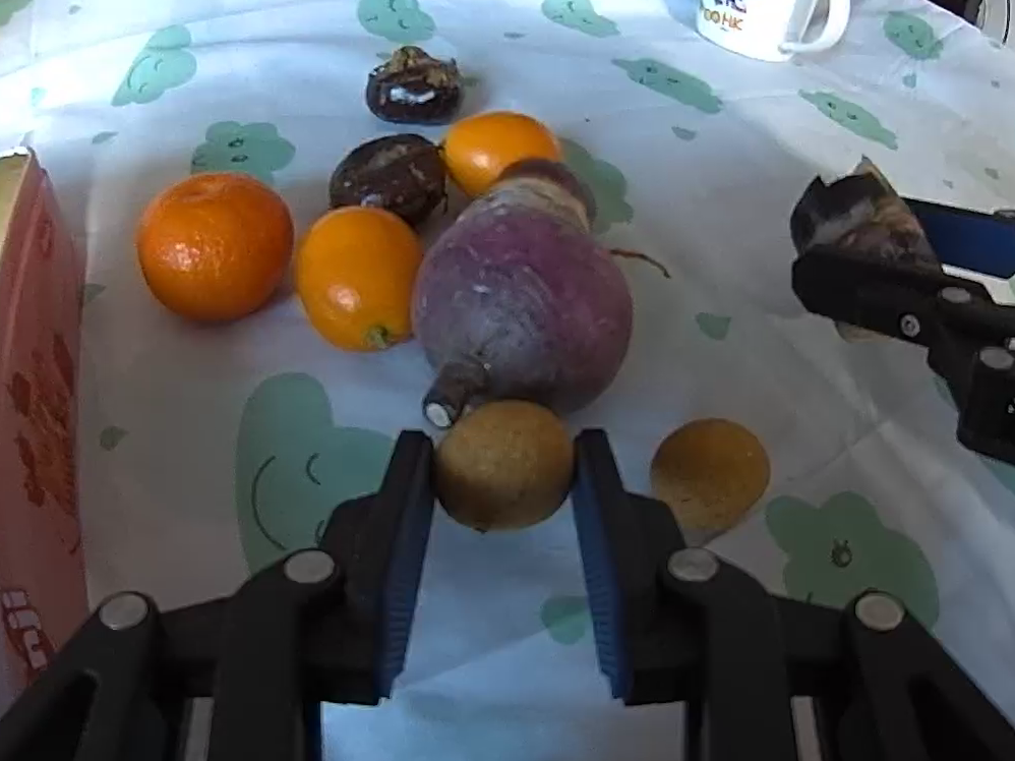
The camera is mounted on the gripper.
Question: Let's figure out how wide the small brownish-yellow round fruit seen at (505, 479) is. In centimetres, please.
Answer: 2.5 centimeters.

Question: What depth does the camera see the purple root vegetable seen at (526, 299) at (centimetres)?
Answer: 12.6 centimeters.

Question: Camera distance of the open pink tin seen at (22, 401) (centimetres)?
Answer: 11.1 centimeters.

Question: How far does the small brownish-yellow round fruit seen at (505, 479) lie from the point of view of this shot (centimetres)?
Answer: 10.6 centimeters.

